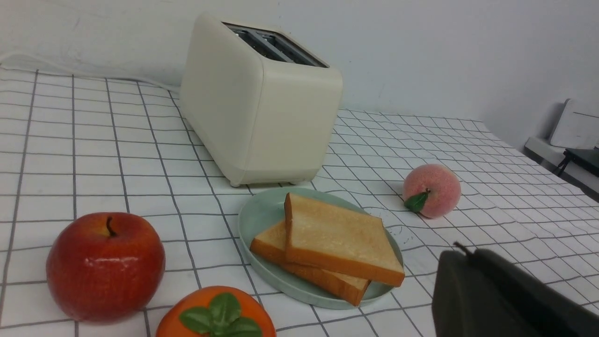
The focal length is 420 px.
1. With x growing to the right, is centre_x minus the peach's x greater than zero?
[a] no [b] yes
a
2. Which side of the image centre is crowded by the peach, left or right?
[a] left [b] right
b
